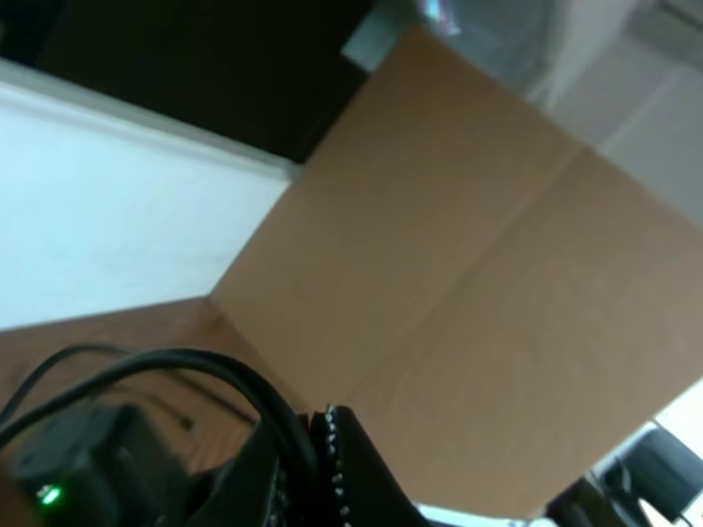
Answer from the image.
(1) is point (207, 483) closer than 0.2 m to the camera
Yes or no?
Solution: no
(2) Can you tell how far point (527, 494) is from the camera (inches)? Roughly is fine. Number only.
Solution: 38
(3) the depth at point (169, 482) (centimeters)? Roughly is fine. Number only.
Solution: 26
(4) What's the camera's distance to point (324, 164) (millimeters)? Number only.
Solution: 1025
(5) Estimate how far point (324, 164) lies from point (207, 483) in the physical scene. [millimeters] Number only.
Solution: 810
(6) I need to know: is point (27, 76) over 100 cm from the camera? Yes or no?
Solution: no
